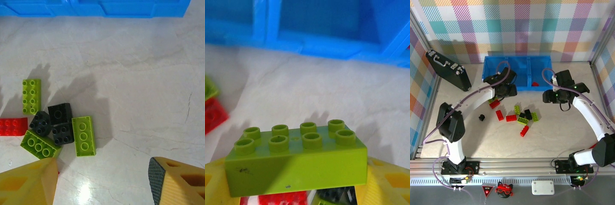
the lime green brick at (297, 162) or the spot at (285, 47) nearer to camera The lime green brick at (297, 162).
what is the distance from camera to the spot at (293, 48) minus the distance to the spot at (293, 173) 0.125 meters.
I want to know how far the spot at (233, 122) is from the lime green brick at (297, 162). 0.172 meters.
